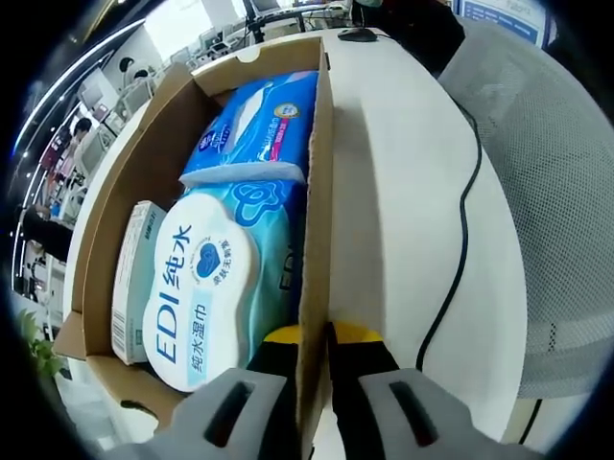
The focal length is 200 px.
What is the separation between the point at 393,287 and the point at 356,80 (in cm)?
27.2

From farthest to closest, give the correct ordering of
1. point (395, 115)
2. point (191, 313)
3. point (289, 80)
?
point (395, 115) > point (289, 80) > point (191, 313)

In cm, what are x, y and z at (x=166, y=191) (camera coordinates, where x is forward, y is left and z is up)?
(14.1, 13.6, 3.8)

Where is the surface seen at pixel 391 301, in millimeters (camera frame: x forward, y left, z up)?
(118, -46, -43)

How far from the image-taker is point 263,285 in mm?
82

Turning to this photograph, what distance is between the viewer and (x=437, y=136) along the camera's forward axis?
16.4 centimetres

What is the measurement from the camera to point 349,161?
16.4cm

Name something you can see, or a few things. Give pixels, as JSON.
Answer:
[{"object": "black cord", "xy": [464, 245]}]

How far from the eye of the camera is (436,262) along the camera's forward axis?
0.121m

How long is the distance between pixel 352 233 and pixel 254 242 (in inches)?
2.90

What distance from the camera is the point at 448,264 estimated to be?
4.69 inches

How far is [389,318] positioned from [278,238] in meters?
0.084

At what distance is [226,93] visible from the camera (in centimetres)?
17.0

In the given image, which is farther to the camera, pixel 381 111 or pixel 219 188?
pixel 381 111

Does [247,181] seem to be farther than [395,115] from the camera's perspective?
No

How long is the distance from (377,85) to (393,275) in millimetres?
245

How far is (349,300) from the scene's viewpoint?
122 millimetres

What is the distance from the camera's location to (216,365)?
0.064 m
